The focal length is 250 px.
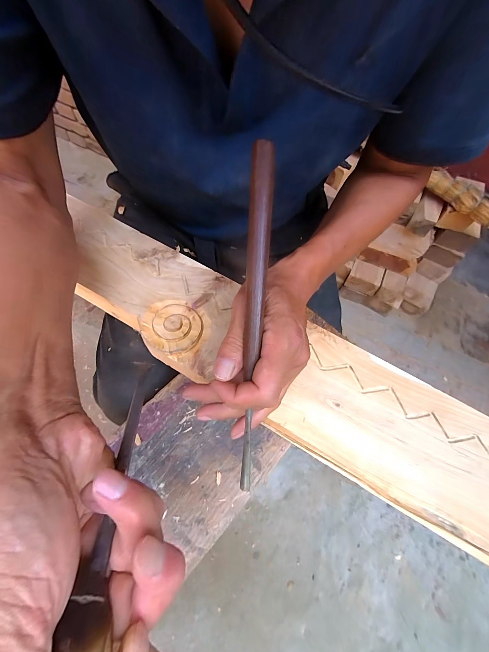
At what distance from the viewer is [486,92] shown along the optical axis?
0.22m

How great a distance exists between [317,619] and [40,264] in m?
0.93

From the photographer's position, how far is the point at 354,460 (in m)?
0.22

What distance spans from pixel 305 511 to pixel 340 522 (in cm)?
9.8

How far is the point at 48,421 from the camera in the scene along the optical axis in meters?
0.13

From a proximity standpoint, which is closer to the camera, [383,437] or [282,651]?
[383,437]

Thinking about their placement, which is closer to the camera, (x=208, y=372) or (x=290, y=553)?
(x=208, y=372)

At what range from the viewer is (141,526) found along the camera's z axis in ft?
0.40

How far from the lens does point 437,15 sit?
0.546ft

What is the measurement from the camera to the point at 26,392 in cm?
13.6

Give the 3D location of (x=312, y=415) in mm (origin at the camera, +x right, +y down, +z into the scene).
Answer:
(64, 85, 241)

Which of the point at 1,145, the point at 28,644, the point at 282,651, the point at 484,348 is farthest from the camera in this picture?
the point at 484,348

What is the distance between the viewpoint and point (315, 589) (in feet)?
2.10

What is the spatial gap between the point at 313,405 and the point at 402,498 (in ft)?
0.33

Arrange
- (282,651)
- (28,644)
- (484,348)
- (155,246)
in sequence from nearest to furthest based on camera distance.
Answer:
1. (28,644)
2. (155,246)
3. (282,651)
4. (484,348)

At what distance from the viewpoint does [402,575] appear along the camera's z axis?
66.0cm

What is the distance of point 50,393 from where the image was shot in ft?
0.48

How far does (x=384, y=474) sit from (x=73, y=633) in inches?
8.74

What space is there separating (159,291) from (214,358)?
0.346 ft

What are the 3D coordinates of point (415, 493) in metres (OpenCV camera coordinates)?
(0.143, 0.141, 0.214)

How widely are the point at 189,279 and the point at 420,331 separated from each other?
1.02m

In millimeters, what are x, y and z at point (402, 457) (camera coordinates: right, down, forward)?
(142, 119, 230)

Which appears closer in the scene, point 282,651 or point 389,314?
point 282,651
